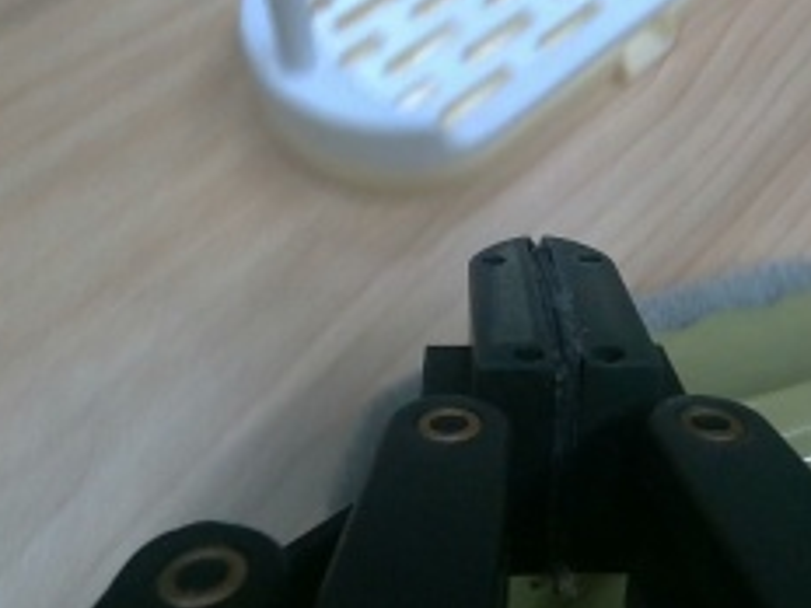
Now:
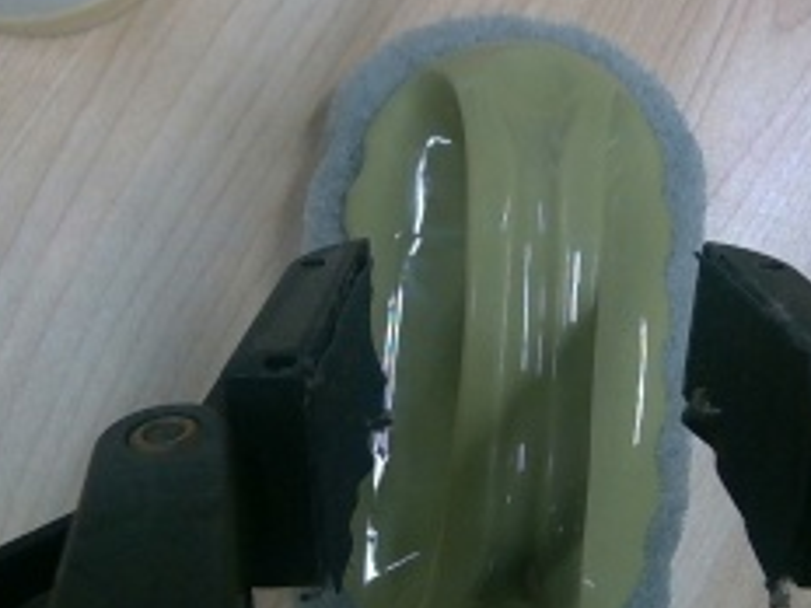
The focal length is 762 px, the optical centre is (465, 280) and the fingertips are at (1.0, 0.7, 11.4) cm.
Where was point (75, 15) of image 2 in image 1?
[408, 184]
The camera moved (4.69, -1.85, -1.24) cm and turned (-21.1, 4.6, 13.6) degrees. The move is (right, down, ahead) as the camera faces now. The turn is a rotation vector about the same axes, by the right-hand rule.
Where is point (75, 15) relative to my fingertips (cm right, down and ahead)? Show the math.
Match in image 1: (408, 184)
Lens distortion: small
Corrected for the turn = (408, 184) rotated by (21.1, -4.6, -13.6) degrees = (275, -103)
Disparity in x = 275 - 75 = 200 px
Pixels from centre = 275 - 465 = -190 px
Depth = (focal length * move right - pixels from centre * move ahead) / disparity = (762 * 4.69 - (-190) * (-1.24)) / 200 = (3573.78 - 235.6) / 200 = 3338.18 / 200 = 16.7 cm
Right of the camera = (x - centre x) * depth / focal length = (75 - 465) * 16.7 / 762 = -8.5 cm
Down from the camera = (y - centre y) * depth / focal length = (15 - 280) * 16.7 / 762 = -5.8 cm
From the fingertips = (right, down, depth) - fingertips = (-8.5, -5.8, 16.7) - (1.0, 0.7, 11.4) = (-9.5, -6.5, 5.3) cm
Would closing now pinch that exact spot? no
